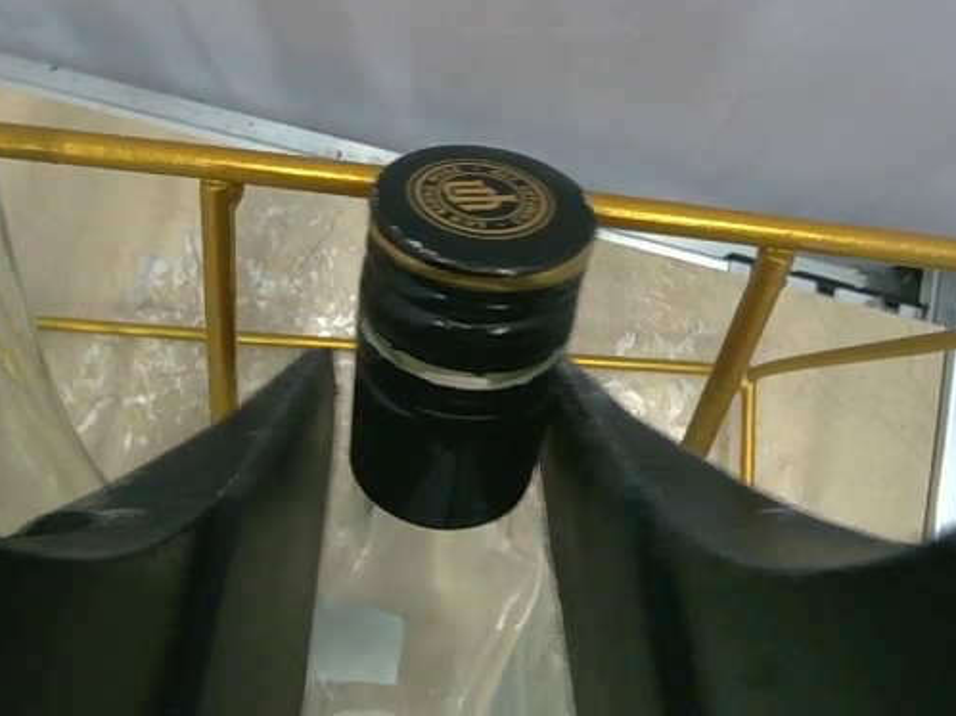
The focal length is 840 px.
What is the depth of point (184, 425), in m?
0.311
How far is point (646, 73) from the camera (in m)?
0.260
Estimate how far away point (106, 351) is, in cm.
31.4
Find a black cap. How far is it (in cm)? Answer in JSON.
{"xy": [478, 213], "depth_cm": 10.6}
